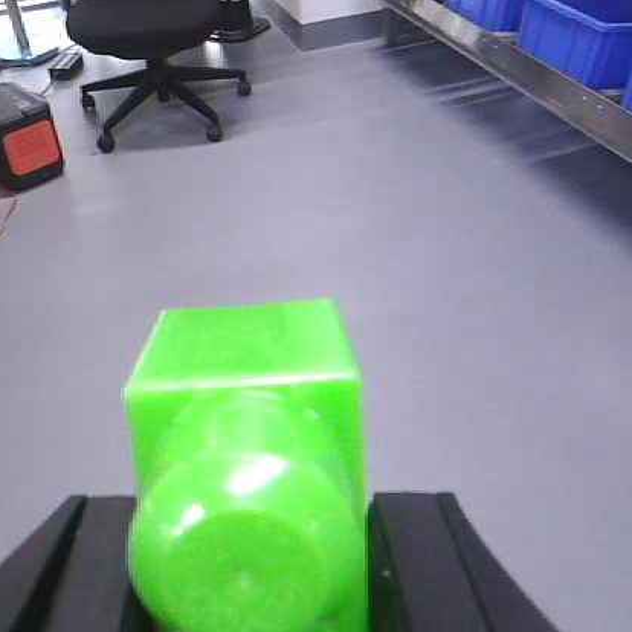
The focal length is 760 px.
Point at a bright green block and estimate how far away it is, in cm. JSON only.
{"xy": [251, 553], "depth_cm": 8.4}
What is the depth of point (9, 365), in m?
1.81
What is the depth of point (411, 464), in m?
1.50
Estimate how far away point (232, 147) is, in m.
2.55
